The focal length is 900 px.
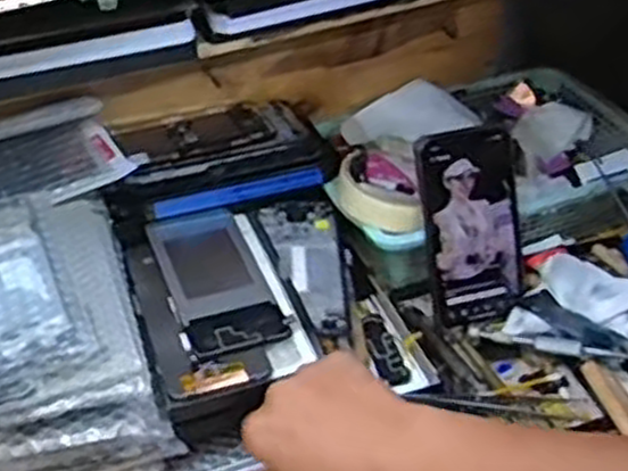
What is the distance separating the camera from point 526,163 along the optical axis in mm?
761

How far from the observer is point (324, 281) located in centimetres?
67.5

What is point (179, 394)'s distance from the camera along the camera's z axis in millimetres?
570

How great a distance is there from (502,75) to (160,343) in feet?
1.400

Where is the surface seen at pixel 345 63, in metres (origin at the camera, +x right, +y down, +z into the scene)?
(0.027, -0.151, 0.794)

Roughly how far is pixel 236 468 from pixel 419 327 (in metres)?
0.173

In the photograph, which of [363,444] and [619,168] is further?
[619,168]

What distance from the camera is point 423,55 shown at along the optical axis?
0.794 metres

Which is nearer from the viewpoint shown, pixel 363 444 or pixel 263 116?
pixel 363 444

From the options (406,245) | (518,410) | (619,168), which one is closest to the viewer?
(518,410)

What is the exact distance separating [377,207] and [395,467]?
0.242 m

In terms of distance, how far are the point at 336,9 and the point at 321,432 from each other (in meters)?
0.329

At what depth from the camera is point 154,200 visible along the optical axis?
2.269 feet

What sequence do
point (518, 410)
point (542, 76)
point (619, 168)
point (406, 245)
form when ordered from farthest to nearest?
1. point (542, 76)
2. point (619, 168)
3. point (406, 245)
4. point (518, 410)

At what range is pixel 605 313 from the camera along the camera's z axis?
65.6 cm

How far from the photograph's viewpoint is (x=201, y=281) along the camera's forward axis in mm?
786

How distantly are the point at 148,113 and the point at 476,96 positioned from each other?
29.9 cm

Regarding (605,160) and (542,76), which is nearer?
(605,160)

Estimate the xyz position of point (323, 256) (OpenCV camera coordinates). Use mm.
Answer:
(7, 16, 696)

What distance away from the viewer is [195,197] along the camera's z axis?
0.698m

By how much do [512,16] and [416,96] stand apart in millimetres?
109

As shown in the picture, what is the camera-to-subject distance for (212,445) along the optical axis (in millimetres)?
601

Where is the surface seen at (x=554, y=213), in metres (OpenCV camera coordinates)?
(0.186, -0.017, 0.713)
